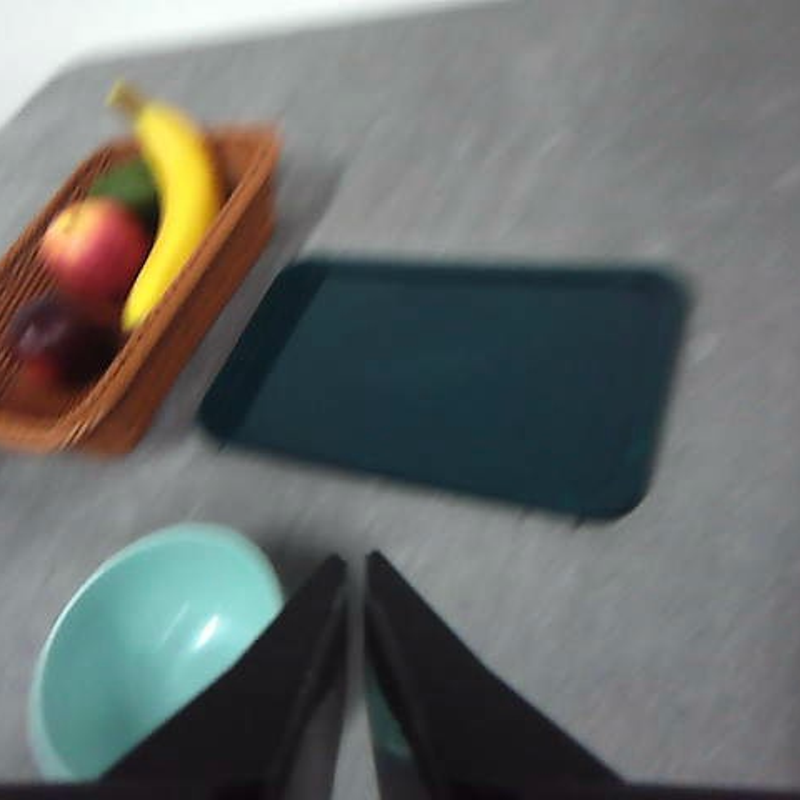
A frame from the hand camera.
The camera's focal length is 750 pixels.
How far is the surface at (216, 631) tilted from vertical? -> roughly 64°
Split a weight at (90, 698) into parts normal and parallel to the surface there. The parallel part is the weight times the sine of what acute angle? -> roughly 70°
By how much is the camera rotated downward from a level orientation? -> roughly 49°
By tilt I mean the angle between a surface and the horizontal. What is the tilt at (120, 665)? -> roughly 60°
